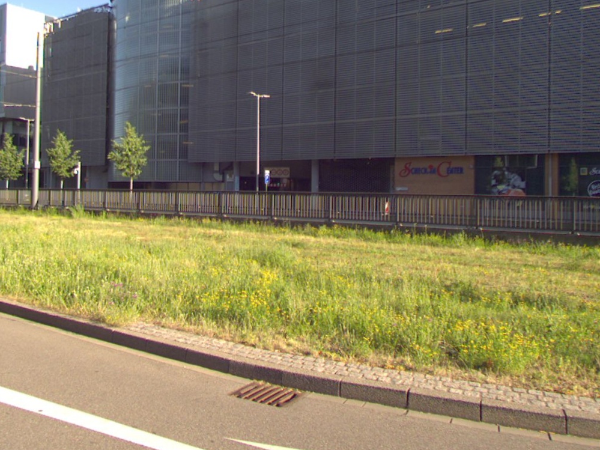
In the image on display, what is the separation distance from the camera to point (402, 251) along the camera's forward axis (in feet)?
53.8

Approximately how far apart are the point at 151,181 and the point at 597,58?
40946mm

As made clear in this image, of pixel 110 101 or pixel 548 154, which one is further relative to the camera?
pixel 110 101

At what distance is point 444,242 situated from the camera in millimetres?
18497

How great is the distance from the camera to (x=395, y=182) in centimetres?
5293

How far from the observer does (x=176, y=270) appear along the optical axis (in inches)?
412

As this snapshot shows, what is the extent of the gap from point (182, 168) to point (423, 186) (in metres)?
25.3

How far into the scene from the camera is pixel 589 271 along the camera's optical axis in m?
13.1

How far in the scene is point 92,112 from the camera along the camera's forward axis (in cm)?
6884

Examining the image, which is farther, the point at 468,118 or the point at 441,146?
the point at 441,146

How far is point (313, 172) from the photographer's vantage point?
67.1 m

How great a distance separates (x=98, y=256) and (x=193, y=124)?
50.0m

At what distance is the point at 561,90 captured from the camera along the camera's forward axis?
42.4m

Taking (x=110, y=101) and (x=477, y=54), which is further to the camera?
(x=110, y=101)

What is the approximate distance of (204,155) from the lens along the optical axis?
5910 cm

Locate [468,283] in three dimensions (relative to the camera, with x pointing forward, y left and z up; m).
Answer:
(9.71, -2.50, -0.83)

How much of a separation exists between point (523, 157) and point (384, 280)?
37405 mm

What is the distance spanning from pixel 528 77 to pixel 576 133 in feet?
16.2

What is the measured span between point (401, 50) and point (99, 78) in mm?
40388

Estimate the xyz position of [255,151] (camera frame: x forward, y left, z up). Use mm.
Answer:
(55484, 4200, 6659)

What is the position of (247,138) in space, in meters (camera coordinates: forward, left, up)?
(55.96, 5.00, 7.92)

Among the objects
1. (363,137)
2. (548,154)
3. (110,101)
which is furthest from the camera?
(110,101)

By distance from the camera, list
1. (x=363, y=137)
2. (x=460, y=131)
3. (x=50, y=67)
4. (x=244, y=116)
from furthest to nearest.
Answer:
(x=50, y=67)
(x=244, y=116)
(x=363, y=137)
(x=460, y=131)
